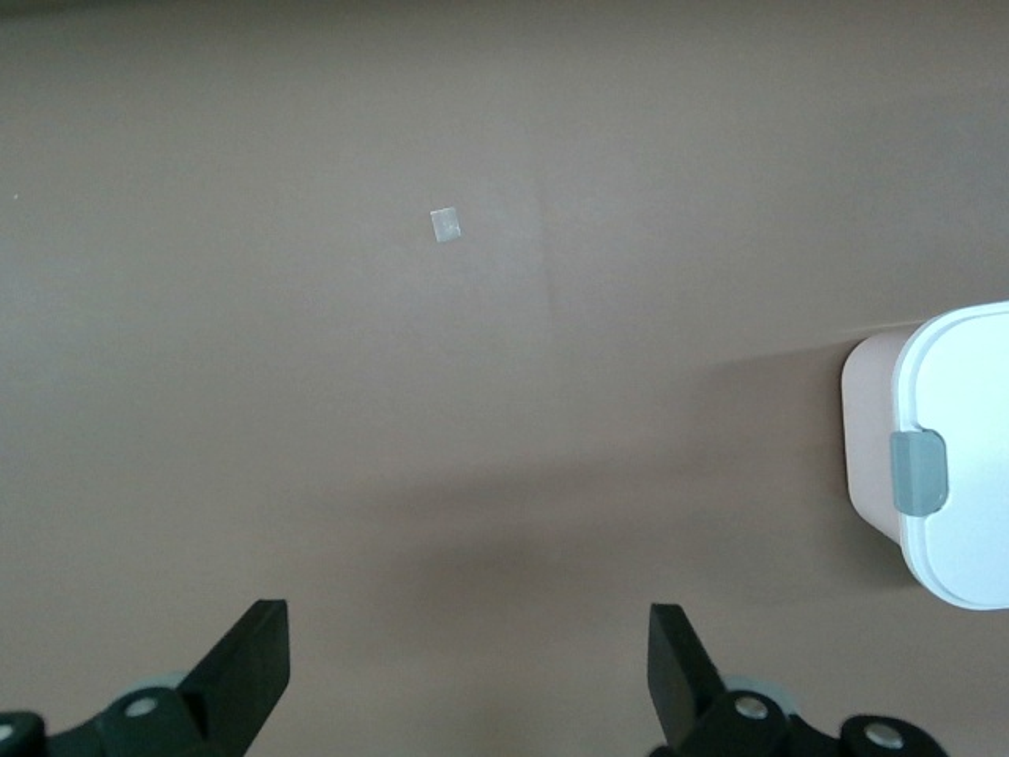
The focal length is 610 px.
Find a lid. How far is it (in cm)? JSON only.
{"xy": [951, 377], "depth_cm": 45.4}
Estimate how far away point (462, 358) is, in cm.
59.4
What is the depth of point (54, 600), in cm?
62.2
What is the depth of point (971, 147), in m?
0.573
